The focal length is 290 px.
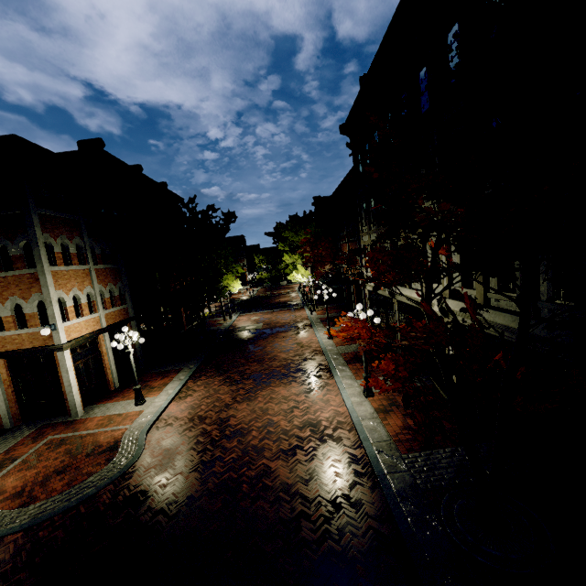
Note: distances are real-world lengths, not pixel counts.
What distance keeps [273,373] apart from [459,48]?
14.4m

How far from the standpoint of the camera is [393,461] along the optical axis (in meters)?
7.93

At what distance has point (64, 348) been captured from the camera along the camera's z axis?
12664 millimetres

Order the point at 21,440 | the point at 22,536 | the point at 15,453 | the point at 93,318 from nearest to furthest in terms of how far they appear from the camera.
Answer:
the point at 22,536
the point at 15,453
the point at 21,440
the point at 93,318

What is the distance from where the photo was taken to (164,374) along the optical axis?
56.3 ft

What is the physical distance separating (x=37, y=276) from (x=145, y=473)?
9512 millimetres

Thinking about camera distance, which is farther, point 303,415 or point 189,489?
point 303,415

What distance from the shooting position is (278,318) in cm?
2986

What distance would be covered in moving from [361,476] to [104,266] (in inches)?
651

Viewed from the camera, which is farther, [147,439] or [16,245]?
[16,245]

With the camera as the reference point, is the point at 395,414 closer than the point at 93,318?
Yes

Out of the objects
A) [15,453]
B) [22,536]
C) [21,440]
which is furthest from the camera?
[21,440]

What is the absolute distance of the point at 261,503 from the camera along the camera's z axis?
7.30 m

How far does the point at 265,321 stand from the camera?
2895 cm

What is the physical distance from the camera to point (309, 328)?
79.1 ft

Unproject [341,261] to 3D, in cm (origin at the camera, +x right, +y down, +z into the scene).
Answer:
(90, -58, 541)

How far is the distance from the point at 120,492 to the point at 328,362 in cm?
1020

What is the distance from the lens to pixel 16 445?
11406 millimetres

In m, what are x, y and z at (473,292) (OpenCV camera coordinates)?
(5.38, -0.01, 8.72)

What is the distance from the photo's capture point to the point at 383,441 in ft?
28.7

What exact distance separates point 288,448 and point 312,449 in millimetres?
769

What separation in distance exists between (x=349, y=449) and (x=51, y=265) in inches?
568

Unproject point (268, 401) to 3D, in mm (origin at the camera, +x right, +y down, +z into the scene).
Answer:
(-1036, 4632, 12508)
